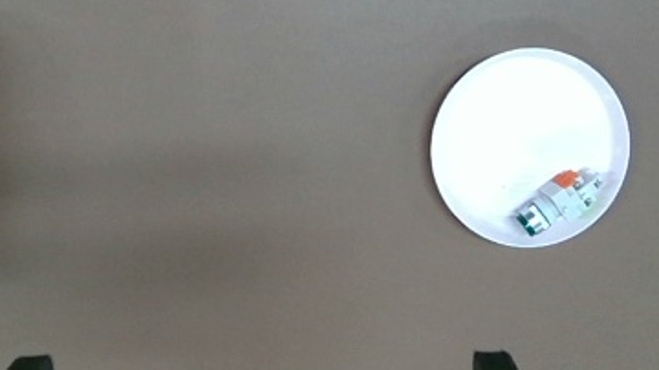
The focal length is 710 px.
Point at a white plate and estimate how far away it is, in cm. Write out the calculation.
Location: (533, 114)
Opposite edges: (529, 48), (529, 246)
Span in the image = 246 - 48 = 198 px
Physical span ≈ 18.2 cm
Distance from the camera = focal length × physical span / span in the image = 710 × 18.2 / 198 = 65.3 cm
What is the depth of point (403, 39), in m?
0.656
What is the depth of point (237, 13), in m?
0.652
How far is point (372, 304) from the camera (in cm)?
67.7
